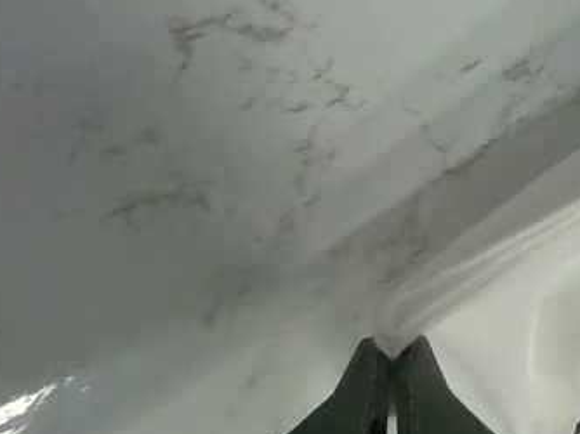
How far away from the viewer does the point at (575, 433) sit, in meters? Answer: 0.296 m
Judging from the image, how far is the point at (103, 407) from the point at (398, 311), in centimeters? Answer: 7.8 cm
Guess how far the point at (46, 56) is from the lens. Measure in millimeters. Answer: 101 mm
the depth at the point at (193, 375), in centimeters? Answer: 14.1 cm
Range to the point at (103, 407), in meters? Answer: 0.130 m
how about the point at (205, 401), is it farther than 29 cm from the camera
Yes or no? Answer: No
